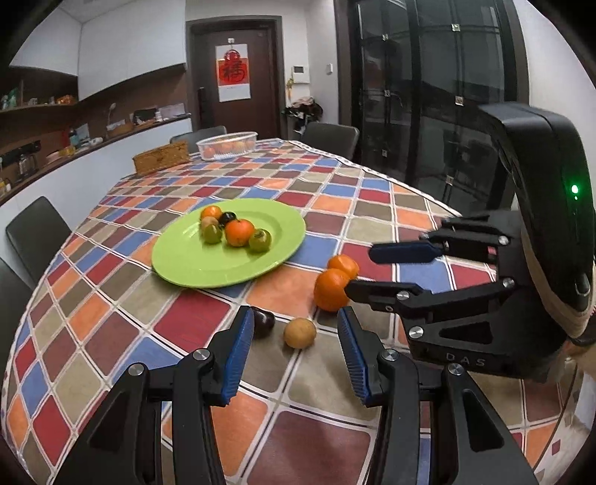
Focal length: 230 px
The spot at pixel (299, 241) is at a depth of 274 millimetres.
The spot at pixel (398, 197) is at a depth of 431 millimetres.
Ranking the spot at pixel (124, 138) and the spot at pixel (346, 292) by depth, the farther comes out as the spot at pixel (124, 138).
